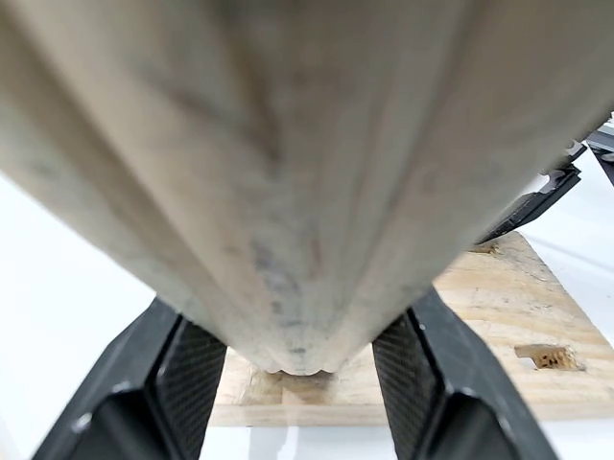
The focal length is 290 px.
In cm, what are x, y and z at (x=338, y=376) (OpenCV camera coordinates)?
(1.2, 5.2, 11.6)

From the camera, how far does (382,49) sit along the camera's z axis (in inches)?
1.09

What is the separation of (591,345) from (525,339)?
0.037m

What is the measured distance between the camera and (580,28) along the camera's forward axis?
0.028m

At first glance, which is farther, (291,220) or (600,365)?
(600,365)

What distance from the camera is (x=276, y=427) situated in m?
0.113

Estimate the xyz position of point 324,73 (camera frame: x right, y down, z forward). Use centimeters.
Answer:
(0.2, -1.7, 2.9)

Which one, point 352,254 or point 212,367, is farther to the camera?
point 212,367

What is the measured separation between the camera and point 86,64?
2.9 centimetres

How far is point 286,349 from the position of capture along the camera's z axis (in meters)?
0.077

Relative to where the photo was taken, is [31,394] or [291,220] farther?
[31,394]

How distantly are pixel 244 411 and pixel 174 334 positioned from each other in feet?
0.205

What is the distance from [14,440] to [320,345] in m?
0.142

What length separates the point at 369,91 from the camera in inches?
1.18

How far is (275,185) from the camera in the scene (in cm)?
3.6

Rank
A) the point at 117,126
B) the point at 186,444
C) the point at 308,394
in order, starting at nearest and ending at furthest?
1. the point at 117,126
2. the point at 186,444
3. the point at 308,394

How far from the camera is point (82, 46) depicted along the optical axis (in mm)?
28

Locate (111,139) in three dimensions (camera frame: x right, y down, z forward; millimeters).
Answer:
(-22, -12, 33)

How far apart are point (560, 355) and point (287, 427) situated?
134 millimetres

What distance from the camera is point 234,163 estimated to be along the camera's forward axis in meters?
0.034

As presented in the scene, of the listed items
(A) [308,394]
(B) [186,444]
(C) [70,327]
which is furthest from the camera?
(C) [70,327]

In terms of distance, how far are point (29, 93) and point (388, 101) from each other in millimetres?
38
